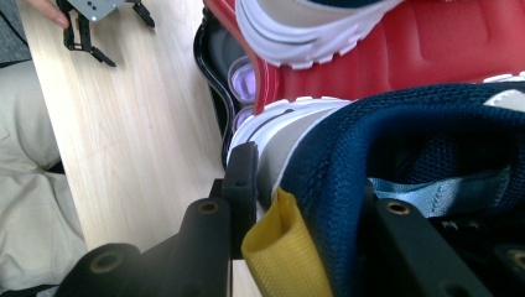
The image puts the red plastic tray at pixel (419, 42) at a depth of 6.8 inches.
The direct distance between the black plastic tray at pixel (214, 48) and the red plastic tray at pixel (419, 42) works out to 11.7 inches.
